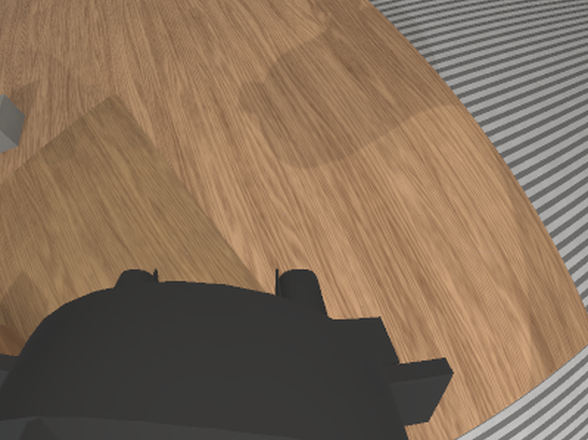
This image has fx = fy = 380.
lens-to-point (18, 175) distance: 31 centimeters
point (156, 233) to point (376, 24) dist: 30 centimeters
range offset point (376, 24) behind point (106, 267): 9 centimeters
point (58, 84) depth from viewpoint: 35 centimeters
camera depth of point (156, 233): 28 centimeters
